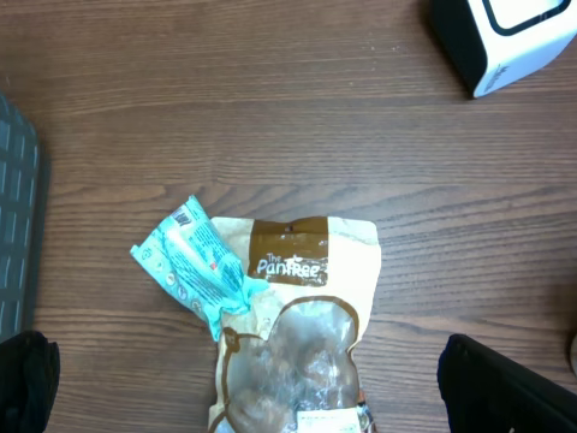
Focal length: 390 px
Question: Would lifting the teal packet near (184, 256) straight up in the picture leave it on the left side of the image?
Answer: Yes

Question: If the snack pouch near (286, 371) slid into the teal packet near (184, 256), which way would the teal packet near (184, 256) get knocked from the camera's view, left or right?
Answer: Left

